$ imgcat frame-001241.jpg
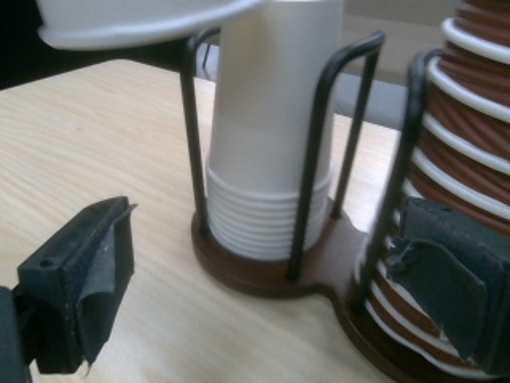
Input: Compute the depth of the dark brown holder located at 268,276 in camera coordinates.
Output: Approximately 198 millimeters.
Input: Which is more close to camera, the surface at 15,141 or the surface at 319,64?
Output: The surface at 319,64.
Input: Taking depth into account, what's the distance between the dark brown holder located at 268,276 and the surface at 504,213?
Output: Approximately 118 millimeters.
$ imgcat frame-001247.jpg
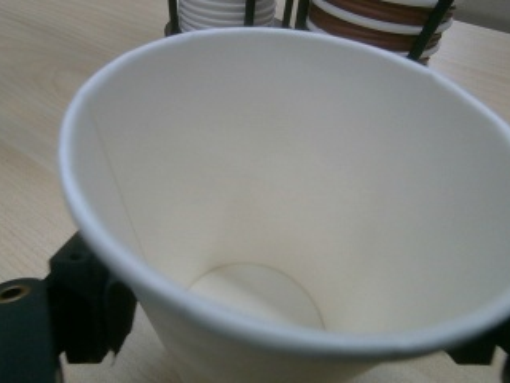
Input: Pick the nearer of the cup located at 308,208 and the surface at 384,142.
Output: The surface at 384,142.
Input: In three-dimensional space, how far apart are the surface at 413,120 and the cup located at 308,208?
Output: Approximately 38 millimeters.
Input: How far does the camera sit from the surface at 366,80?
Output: Approximately 76 millimeters.
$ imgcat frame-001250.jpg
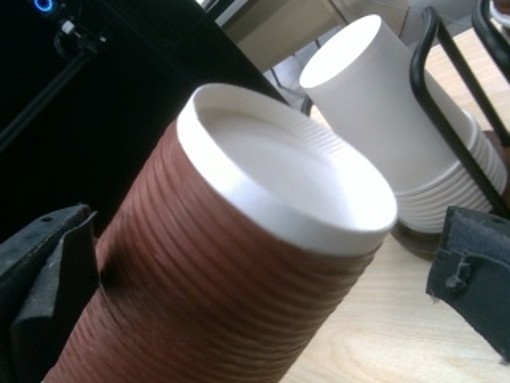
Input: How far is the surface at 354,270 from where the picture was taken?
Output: Approximately 70 millimeters.
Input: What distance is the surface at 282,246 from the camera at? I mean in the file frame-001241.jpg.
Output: Approximately 200 millimeters.
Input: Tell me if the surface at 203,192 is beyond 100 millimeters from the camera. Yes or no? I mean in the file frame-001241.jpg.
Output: Yes.
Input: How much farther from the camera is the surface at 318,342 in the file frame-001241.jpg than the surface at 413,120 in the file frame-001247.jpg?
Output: 106 millimeters.
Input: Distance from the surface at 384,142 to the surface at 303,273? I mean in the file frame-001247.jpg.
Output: Approximately 54 millimeters.
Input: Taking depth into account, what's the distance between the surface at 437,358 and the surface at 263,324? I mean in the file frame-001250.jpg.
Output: Approximately 186 millimeters.
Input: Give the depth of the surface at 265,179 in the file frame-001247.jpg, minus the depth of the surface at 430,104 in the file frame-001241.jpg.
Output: -27 millimeters.
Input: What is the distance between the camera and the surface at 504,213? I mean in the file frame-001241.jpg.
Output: Approximately 112 millimeters.
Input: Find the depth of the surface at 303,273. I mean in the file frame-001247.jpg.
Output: Approximately 115 millimeters.
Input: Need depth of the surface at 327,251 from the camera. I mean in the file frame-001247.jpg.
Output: Approximately 104 millimeters.
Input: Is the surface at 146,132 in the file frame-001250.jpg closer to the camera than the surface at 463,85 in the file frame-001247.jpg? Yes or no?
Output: No.
